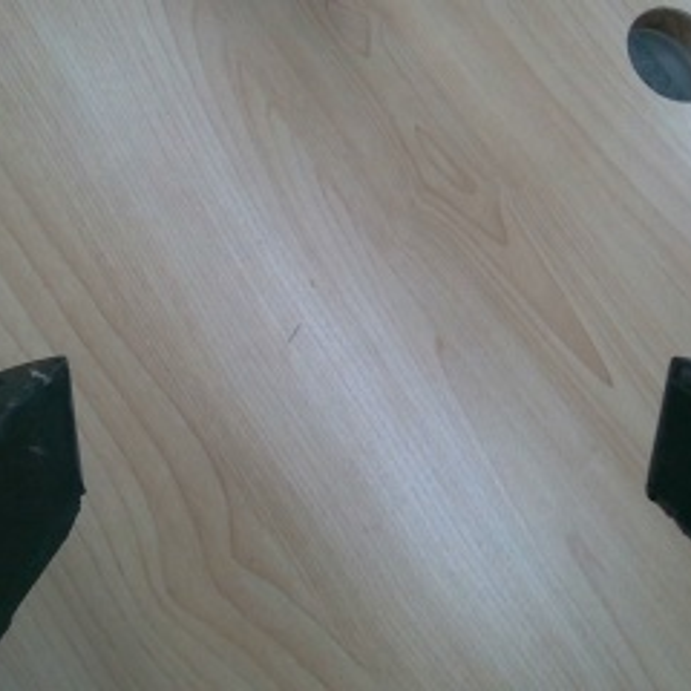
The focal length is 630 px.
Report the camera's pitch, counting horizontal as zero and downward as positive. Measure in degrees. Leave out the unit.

74

